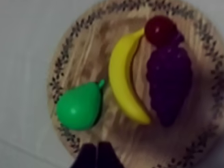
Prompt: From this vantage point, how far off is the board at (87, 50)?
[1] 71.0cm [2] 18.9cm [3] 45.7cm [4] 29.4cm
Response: [3]

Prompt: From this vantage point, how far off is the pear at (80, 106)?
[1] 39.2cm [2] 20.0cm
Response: [1]

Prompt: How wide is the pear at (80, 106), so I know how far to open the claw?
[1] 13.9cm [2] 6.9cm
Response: [2]

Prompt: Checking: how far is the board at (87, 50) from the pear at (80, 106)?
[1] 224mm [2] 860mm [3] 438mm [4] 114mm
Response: [4]

